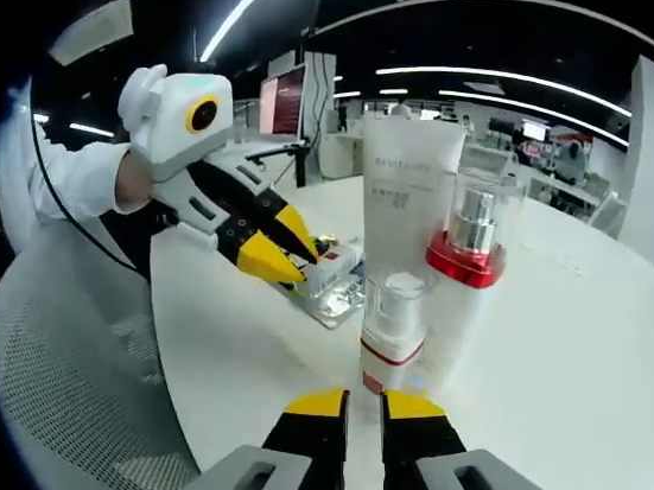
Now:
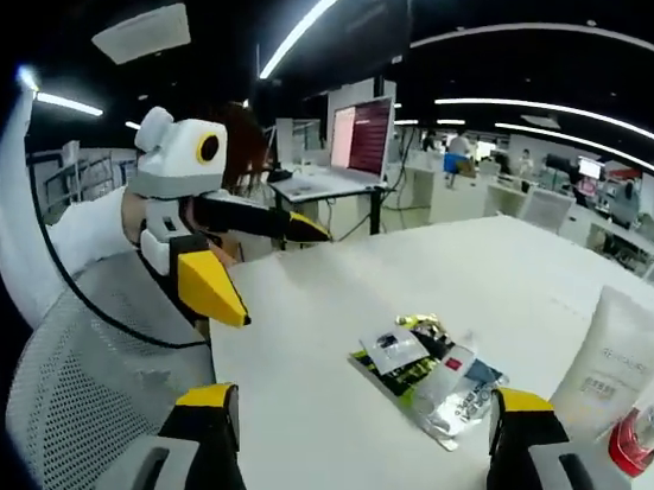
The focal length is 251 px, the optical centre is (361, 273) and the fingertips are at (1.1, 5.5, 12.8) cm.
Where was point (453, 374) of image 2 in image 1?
[329, 262]
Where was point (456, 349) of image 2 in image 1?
[339, 247]
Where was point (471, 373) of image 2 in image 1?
[356, 270]
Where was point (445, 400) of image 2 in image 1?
[328, 289]
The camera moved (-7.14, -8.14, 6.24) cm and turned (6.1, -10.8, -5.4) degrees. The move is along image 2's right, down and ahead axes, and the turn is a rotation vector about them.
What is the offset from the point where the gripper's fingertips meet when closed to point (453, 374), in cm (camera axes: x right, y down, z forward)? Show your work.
In image 1: (329, 262)
Lens distortion: too large to triangulate
Estimated depth ≈ 22.0 cm
Right of the camera ≈ 8.9 cm
Down from the camera ≈ 9.9 cm
Offset = (right, down, depth) - fingertips = (8.9, 9.9, 22.0) - (1.1, 5.5, 12.8) = (7.8, 4.4, 9.2) cm
Between the fingers? no
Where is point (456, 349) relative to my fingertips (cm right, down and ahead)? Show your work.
In image 1: (339, 247)
Lens distortion: too large to triangulate
Estimated depth ≈ 25.1 cm
Right of the camera ≈ 10.3 cm
Down from the camera ≈ 8.3 cm
Offset = (right, down, depth) - fingertips = (10.3, 8.3, 25.1) - (1.1, 5.5, 12.8) = (9.2, 2.8, 12.3) cm
Between the fingers? no
